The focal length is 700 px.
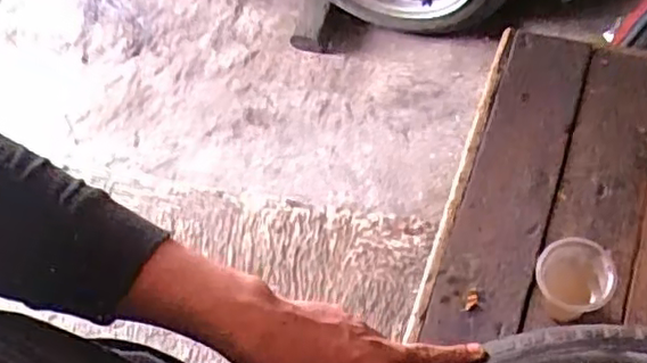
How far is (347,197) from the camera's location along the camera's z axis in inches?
63.57

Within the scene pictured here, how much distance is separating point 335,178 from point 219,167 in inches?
10.52

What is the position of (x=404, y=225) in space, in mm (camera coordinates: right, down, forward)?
(173, 94, 1461)

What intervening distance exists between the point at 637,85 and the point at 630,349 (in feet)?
1.321

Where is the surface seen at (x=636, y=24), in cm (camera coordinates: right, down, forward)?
(60.4, -30.5, 131.6)

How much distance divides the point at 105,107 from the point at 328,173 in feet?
1.895

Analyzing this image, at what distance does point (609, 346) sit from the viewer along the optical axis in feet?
1.644

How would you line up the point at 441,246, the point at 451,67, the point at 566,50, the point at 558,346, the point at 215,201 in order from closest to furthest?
the point at 558,346
the point at 441,246
the point at 566,50
the point at 215,201
the point at 451,67

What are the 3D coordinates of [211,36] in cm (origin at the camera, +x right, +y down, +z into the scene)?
(-28.2, -36.8, 188.6)

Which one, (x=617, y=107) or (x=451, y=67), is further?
(x=451, y=67)

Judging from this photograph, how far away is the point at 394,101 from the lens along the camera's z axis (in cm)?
175.8

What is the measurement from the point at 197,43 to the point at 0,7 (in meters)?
0.555

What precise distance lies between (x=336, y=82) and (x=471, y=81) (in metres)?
0.342

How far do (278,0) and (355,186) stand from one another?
68.3 cm

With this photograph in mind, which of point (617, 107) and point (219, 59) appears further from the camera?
point (219, 59)

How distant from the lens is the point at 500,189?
2.490ft

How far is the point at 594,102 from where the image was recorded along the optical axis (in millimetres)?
795

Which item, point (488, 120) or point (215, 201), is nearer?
point (488, 120)

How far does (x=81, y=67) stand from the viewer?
6.366 ft

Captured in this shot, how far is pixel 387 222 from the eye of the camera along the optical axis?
1483mm

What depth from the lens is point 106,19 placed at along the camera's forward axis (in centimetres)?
209.5

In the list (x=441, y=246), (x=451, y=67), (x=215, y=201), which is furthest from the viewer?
(x=451, y=67)

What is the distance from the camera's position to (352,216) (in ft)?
4.898
